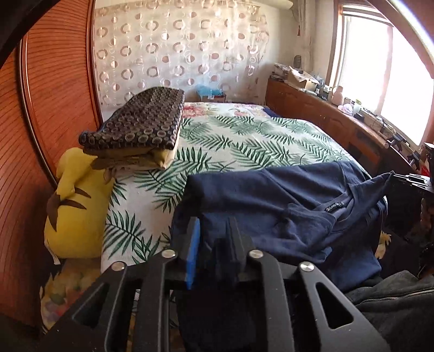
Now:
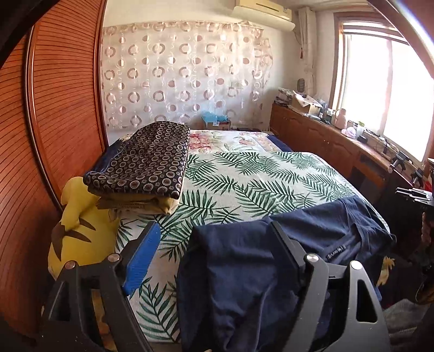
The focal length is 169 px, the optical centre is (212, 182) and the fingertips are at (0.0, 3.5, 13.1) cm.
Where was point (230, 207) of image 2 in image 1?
[225, 161]
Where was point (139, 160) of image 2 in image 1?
[134, 119]
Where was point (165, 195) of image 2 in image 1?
[160, 147]
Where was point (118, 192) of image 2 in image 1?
[113, 147]
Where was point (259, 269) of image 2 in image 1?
[256, 217]
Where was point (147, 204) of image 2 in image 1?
[142, 159]
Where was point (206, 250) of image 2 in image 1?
[200, 197]
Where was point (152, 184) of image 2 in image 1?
[147, 136]
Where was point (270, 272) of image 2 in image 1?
[267, 221]
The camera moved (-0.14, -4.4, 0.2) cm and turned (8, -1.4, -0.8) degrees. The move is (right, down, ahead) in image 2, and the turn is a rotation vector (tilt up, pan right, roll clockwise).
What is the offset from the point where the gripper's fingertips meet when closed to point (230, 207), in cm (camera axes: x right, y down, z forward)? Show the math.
In image 1: (225, 161)
Lens distortion: small
With the camera's turn undone = (225, 161) rotated by (-8, 1.4, 0.8) degrees = (229, 185)
Shift in y = 185 - 207 = -22 px
Pixels from centre = 185 - 182 = 3 px
Depth = (focal length * move down - pixels from centre * move ahead) / shift = (169 * (-4.4) - 3 * 0.2) / (-22) = (-743.6 - 0.6) / (-22) = -744.2 / (-22) = 33.8 cm
Right of the camera = (x - centre x) * depth / focal length = (230 - 212) * 33.8 / 169 = 3.6 cm
Down from the camera = (y - centre y) * depth / focal length = (207 - 182) * 33.8 / 169 = 5.0 cm
From the fingertips = (right, down, depth) - fingertips = (3.6, 5.0, 33.8) - (0.0, 3.5, 13.1) = (3.6, 1.5, 20.7) cm
Would closing now pinch that exact spot? no
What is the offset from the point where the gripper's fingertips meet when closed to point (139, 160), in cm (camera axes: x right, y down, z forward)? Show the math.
In image 1: (134, 119)
Lens distortion: too large to triangulate
Estimated depth: about 32.6 cm
Right of the camera: about -15.2 cm
Down from the camera: about -4.5 cm
From the fingertips = (right, down, depth) - fingertips = (-15.2, -4.5, 32.6) - (0.0, 3.5, 13.1) = (-15.2, -8.0, 19.5) cm
Would closing now pinch that exact spot? no
